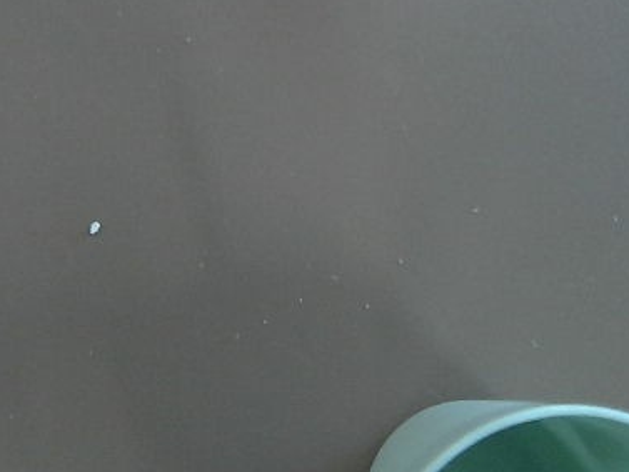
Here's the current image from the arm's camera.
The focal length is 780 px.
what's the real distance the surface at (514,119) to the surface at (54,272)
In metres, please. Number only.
0.142
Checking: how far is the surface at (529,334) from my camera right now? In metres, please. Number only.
0.227
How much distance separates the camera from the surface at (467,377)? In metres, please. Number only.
0.225
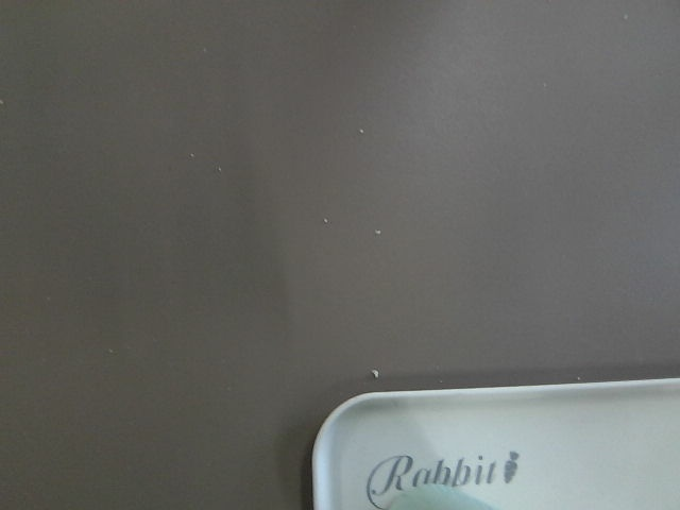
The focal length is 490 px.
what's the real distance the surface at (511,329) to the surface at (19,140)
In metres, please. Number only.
0.301
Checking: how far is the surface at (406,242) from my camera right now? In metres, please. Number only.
0.292
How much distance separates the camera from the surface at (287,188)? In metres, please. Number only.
0.289
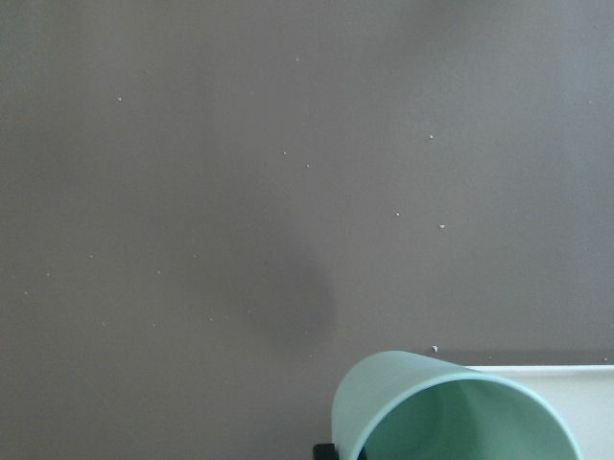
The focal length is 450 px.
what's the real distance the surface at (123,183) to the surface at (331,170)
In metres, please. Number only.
0.132
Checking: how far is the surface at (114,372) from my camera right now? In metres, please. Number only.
0.267
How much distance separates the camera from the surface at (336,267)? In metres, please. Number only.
0.289
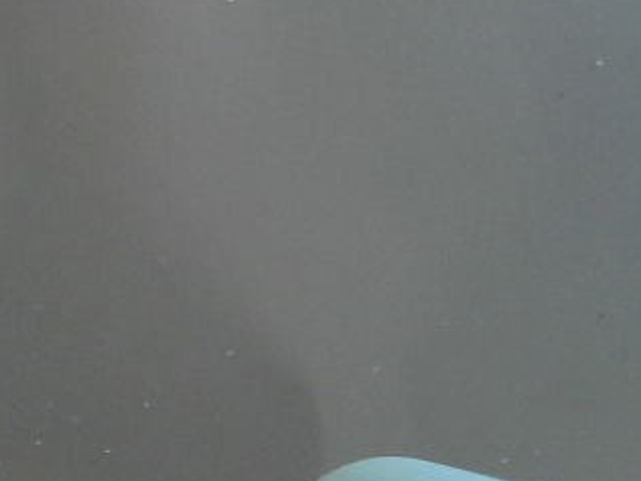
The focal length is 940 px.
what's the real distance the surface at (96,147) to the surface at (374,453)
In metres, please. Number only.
0.114
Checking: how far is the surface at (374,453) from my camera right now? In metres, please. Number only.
0.264
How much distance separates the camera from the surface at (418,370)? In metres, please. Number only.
0.267
